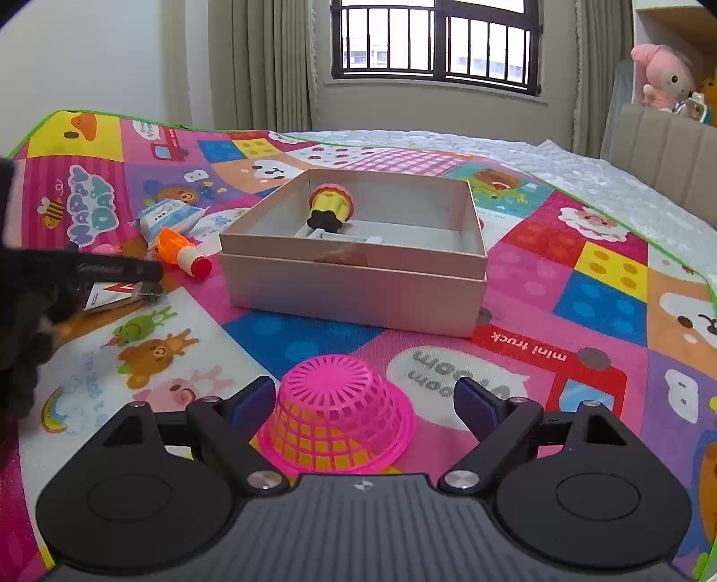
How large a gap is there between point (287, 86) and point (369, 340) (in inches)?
80.89

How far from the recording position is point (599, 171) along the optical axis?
866 millimetres

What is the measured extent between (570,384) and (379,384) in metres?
0.133

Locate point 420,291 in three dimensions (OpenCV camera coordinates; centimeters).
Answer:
(3.7, -0.8, 22.5)

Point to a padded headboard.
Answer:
(672, 152)

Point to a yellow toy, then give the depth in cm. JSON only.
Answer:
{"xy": [330, 208], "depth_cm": 35.5}

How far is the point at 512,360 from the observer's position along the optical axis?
21.5cm

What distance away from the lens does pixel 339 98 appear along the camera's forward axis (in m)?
1.858

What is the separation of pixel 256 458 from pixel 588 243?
45.5 cm

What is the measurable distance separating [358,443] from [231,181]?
0.587 meters

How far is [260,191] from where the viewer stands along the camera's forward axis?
53.9cm

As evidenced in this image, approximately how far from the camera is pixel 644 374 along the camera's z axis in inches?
7.28

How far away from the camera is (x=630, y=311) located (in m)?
0.254

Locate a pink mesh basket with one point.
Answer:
(336, 417)

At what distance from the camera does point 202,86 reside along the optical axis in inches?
49.68

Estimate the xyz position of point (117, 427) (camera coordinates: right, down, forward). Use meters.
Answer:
(-0.065, 0.033, 0.066)

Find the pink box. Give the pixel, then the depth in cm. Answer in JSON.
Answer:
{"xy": [359, 291], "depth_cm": 23.4}

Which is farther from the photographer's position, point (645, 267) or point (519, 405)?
point (645, 267)

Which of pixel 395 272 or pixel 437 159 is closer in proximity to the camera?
pixel 395 272

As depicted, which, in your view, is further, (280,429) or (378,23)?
(378,23)

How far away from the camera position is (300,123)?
185.2 centimetres
